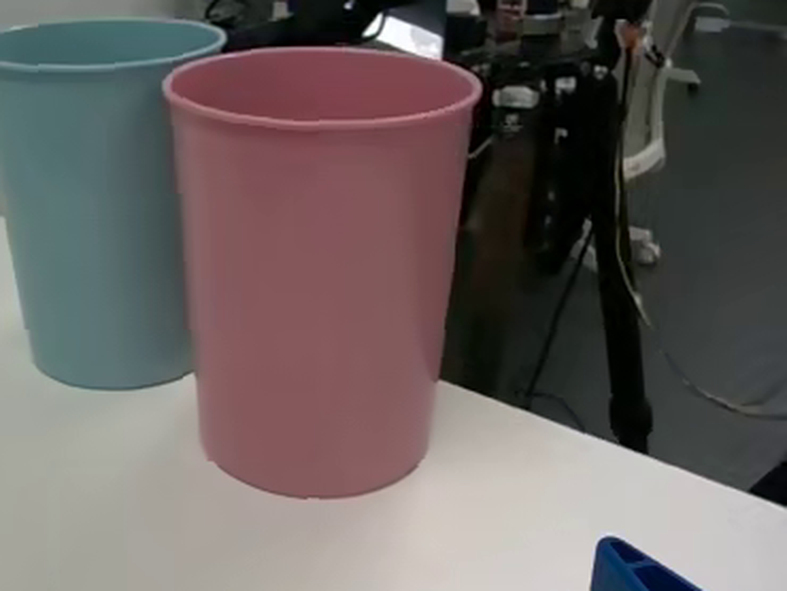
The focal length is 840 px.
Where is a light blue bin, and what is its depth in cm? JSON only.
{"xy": [81, 143], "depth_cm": 49.1}
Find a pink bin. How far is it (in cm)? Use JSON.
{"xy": [322, 228], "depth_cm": 39.2}
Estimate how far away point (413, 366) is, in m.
0.46
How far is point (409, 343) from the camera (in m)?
0.45
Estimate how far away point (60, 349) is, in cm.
57.6
